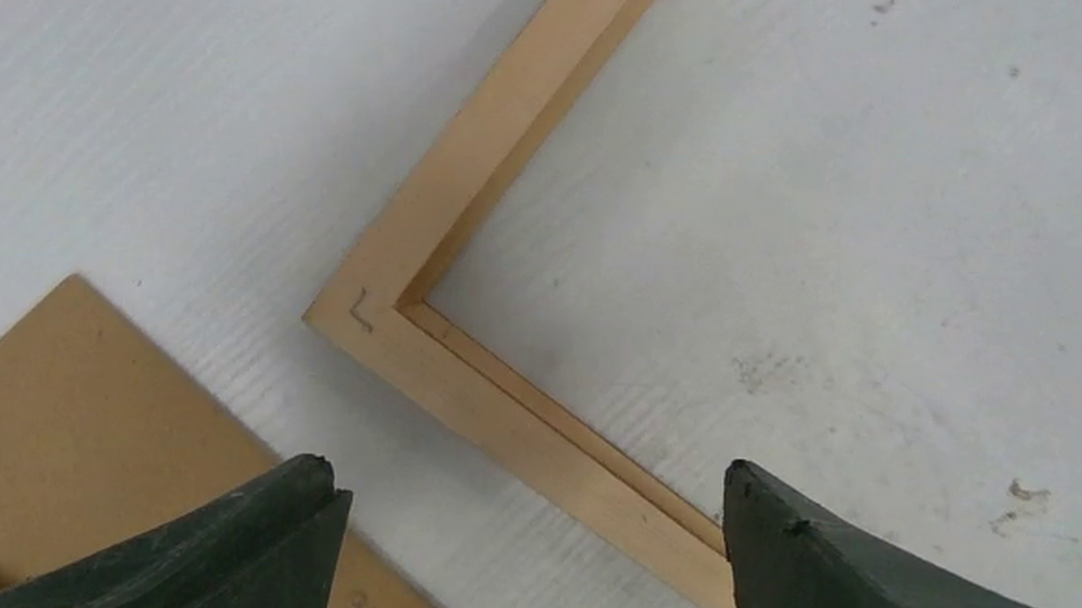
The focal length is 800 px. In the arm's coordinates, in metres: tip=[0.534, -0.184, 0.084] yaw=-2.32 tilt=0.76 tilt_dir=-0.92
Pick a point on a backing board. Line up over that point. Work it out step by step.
Backing board: at (56, 412)
Where the gripper would land: (505, 430)
Error right in the image: about -0.107 m
Error up in the image: about 0.003 m
Image right, in the arm's axes = (cos(yaw), sin(yaw)) = (cos(-2.32), sin(-2.32)) = (-0.681, -0.732)
Image up, in the arm's axes = (-sin(yaw), cos(yaw)) = (0.732, -0.681)
Move = error right * image right + error up * image up = -0.107 * (-0.681, -0.732) + 0.003 * (0.732, -0.681) = (0.075, 0.076) m
Target = tip + move = (0.534, -0.184) + (0.075, 0.076) = (0.609, -0.108) m
Length of the move = sqrt(0.075^2 + 0.076^2) = 0.107 m
Lined up before moving (within 0.02 m)? 0.107 >= 0.02, so no
